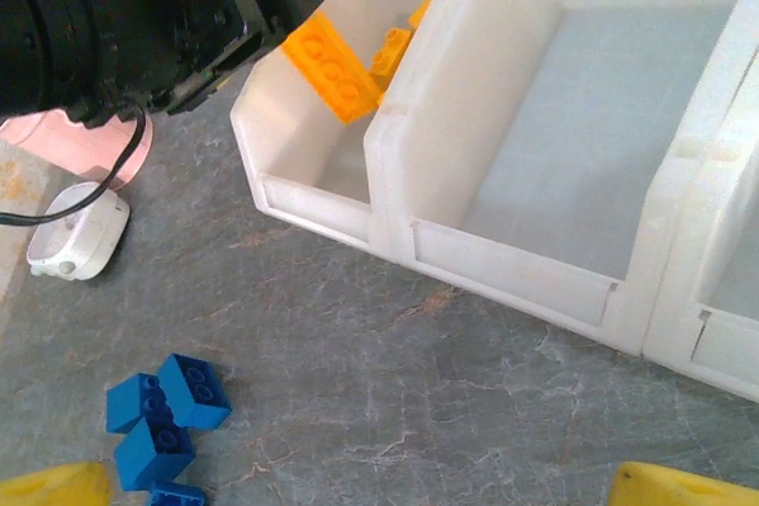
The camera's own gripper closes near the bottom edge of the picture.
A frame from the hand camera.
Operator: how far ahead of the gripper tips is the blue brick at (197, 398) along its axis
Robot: 18.6 cm forward.
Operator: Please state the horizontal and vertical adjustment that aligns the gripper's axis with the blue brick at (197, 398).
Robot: It's 10.3 cm to the left and 12.1 cm down in the gripper's frame.
